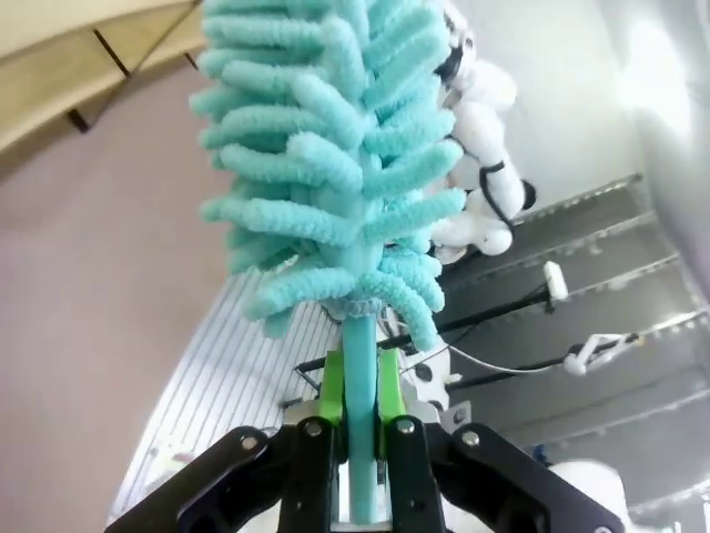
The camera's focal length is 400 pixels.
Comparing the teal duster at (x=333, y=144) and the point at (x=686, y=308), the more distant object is the point at (x=686, y=308).
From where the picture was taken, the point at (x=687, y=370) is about 219.1cm away.
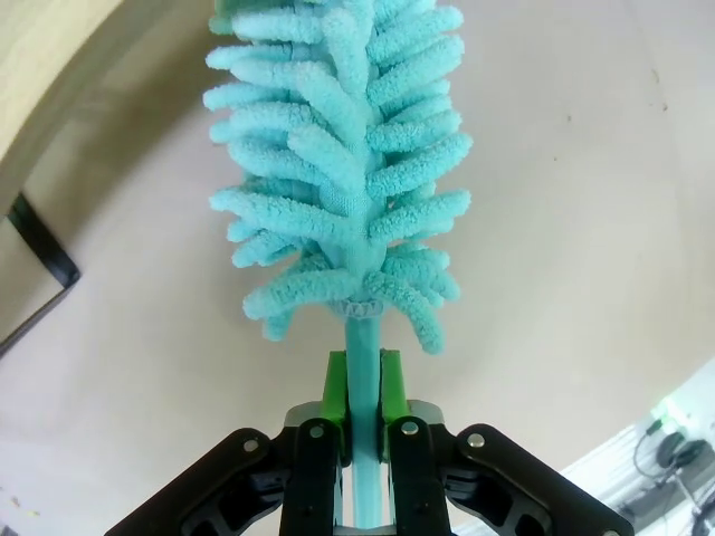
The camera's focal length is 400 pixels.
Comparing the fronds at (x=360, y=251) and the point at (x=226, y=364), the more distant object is the point at (x=226, y=364).
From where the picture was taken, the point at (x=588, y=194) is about 22.6cm away.
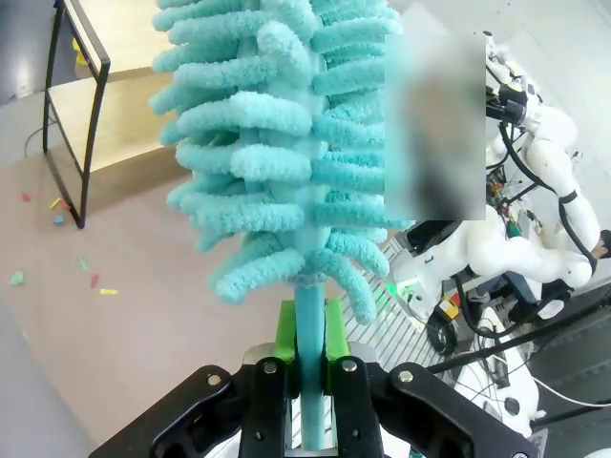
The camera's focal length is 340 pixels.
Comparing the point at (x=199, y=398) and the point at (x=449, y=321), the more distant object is the point at (x=449, y=321).
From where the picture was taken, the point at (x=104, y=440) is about 40.9cm away.
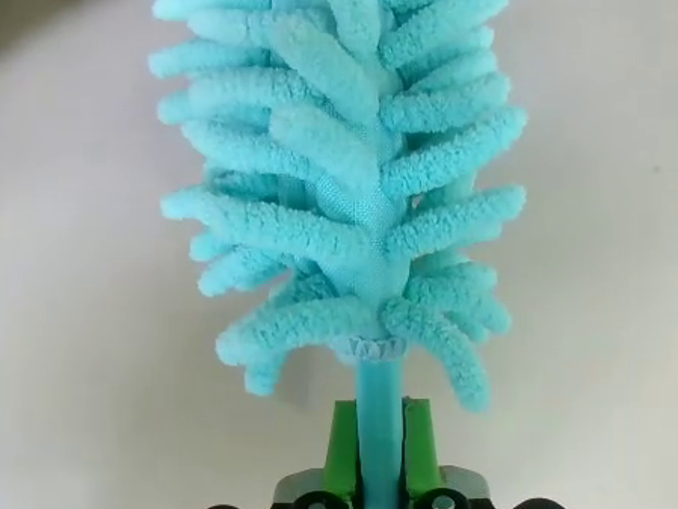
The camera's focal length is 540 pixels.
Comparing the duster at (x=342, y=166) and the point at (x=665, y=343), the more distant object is the point at (x=665, y=343).
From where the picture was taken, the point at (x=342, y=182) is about 10.2cm away.
